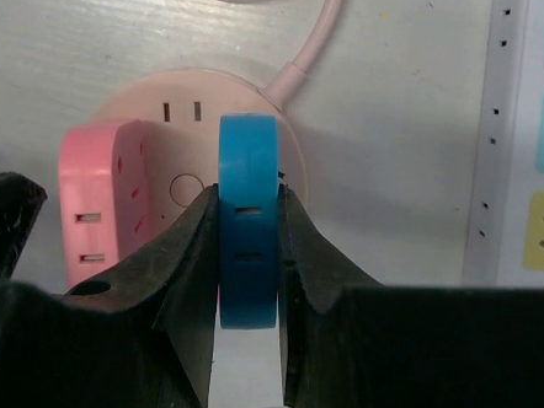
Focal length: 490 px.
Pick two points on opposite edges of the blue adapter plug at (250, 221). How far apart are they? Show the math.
Actual size ≈ 1.3 cm
Edges: (219, 221), (277, 221)
Size in the image = 277 - 219 = 58 px
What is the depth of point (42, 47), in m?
0.221
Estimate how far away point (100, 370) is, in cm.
3.6
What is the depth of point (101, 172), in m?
0.142
